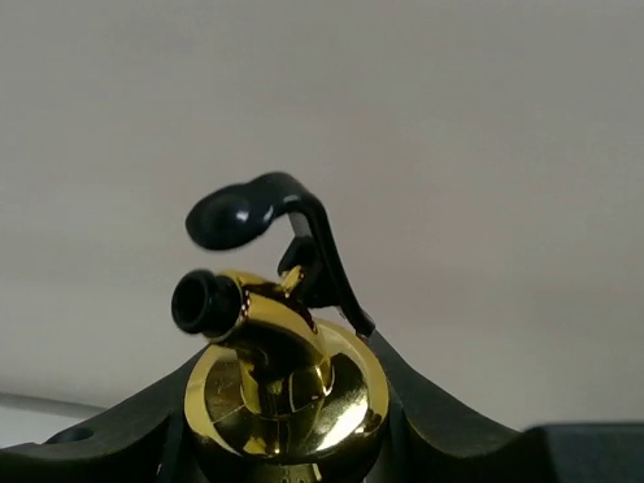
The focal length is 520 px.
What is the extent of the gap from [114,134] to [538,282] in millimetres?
438

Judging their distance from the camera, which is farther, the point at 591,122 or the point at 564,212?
the point at 564,212

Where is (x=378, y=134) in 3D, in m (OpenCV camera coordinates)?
(0.049, -0.093, 0.454)

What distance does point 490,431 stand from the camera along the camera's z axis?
0.237 ft

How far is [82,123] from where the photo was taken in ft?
1.59

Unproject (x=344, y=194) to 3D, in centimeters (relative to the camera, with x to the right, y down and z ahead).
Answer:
(2.1, -4.4, 48.8)

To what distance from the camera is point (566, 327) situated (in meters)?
0.54

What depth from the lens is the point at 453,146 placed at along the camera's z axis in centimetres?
45.1

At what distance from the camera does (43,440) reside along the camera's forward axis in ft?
2.20

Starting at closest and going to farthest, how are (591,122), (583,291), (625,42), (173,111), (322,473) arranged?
(322,473)
(625,42)
(591,122)
(173,111)
(583,291)

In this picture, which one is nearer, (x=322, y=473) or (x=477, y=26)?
(x=322, y=473)

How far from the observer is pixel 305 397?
95 millimetres

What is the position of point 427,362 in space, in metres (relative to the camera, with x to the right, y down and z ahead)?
(0.124, 0.143, 0.596)

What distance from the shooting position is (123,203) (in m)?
0.53

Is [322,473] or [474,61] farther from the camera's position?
[474,61]

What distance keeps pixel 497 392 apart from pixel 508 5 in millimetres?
425

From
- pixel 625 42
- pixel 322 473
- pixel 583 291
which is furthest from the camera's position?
pixel 583 291

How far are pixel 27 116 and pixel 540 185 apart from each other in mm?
481

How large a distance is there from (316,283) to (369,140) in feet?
1.21

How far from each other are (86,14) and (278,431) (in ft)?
1.48

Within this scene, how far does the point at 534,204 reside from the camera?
47.1 cm

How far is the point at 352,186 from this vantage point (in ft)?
1.58

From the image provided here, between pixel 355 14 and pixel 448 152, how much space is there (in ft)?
0.45
